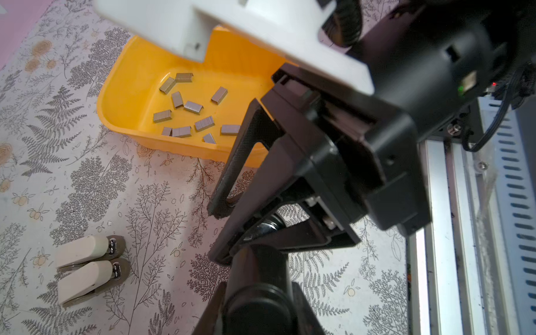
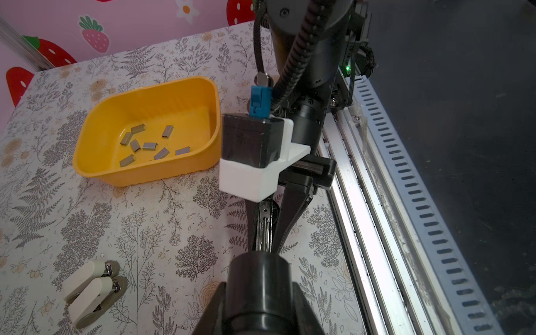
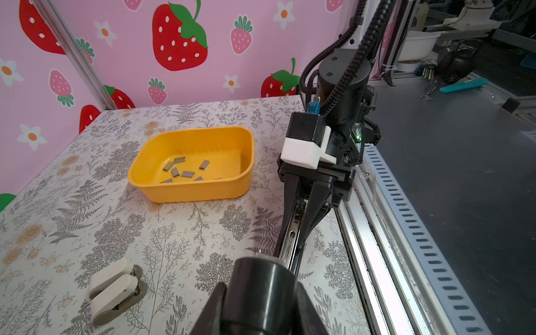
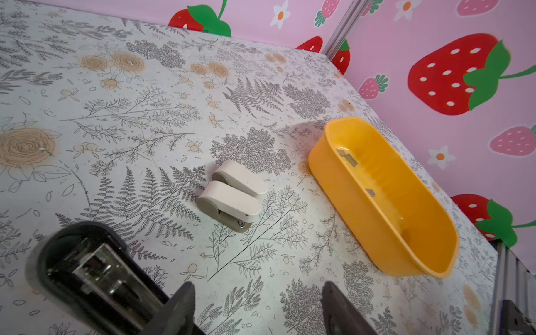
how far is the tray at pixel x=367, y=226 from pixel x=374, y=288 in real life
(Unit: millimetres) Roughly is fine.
78 millimetres.
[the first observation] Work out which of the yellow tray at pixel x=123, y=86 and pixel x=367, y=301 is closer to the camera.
Pixel x=367, y=301.
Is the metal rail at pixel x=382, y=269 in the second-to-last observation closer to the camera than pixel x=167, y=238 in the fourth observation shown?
No.
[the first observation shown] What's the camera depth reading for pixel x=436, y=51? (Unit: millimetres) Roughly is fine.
81 millimetres.
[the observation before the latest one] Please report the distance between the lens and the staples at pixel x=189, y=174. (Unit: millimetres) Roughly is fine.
435 millimetres.
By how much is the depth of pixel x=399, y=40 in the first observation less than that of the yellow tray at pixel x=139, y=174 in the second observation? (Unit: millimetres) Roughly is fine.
221 millimetres.
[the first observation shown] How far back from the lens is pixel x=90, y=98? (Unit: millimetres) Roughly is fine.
324 millimetres.
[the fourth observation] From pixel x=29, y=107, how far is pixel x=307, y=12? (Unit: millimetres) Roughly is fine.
636 millimetres.
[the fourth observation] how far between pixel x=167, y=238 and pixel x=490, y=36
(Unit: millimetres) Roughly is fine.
749 millimetres.
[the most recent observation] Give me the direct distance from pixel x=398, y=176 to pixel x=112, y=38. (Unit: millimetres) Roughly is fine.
522 millimetres.
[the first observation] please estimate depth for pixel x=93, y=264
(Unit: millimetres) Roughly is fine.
191 millimetres.
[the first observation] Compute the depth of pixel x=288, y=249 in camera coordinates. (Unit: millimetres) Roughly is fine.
110 millimetres.
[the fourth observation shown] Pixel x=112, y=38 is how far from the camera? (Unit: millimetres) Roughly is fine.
302 millimetres.
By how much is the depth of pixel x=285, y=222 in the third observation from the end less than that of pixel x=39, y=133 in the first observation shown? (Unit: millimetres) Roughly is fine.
119 millimetres.
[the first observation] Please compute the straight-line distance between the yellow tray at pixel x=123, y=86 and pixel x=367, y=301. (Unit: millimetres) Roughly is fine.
391 millimetres.
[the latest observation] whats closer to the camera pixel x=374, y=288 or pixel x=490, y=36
Pixel x=374, y=288.
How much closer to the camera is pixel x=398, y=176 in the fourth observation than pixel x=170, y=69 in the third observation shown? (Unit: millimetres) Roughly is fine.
309 millimetres.
